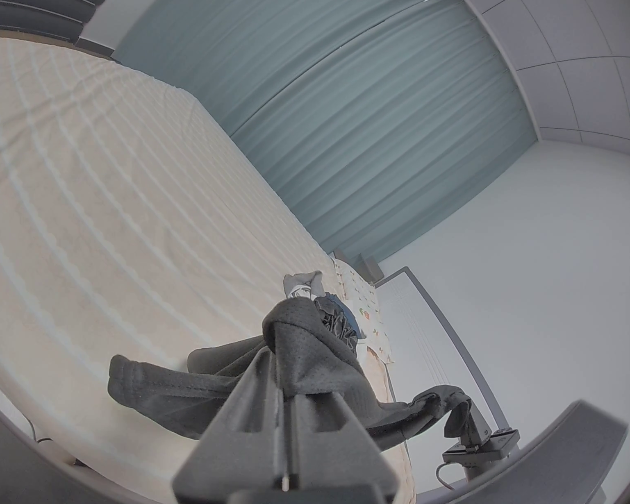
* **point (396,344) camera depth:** 1.22 m
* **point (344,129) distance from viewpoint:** 1.51 m
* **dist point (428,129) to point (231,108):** 1.61 m
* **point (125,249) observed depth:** 0.27 m
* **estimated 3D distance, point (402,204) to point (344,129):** 0.80 m
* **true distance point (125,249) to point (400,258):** 1.93 m
